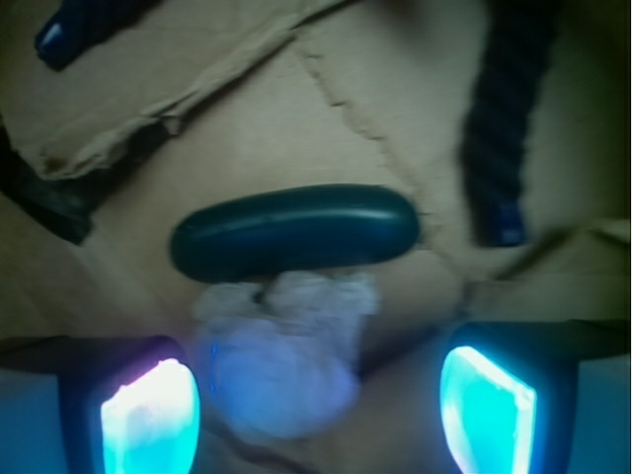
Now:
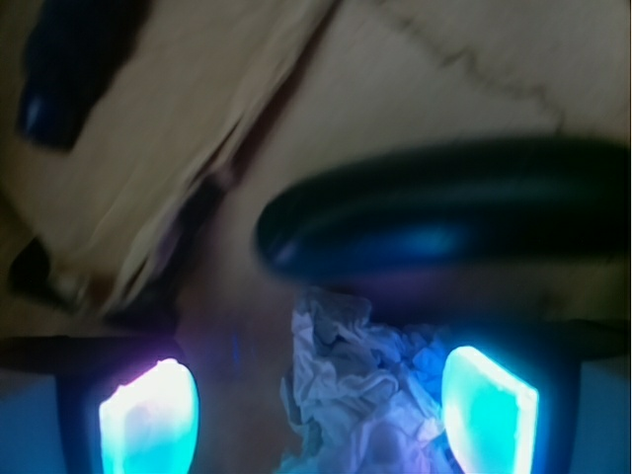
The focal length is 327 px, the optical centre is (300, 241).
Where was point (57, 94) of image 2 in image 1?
[72, 28]
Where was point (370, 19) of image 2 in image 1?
[297, 64]
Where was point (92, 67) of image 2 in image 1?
[104, 21]
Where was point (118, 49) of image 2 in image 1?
[128, 17]
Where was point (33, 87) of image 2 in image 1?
[57, 16]
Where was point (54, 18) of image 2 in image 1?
out of view
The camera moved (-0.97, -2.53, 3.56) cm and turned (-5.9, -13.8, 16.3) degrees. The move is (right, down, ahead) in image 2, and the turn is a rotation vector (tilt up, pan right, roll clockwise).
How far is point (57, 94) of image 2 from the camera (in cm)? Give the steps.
In image 1: (72, 28)
Lens distortion: too large to triangulate
Depth: about 7.9 cm
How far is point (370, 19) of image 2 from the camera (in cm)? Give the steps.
In image 1: (297, 64)
Lens distortion: too large to triangulate
Depth: about 7.0 cm
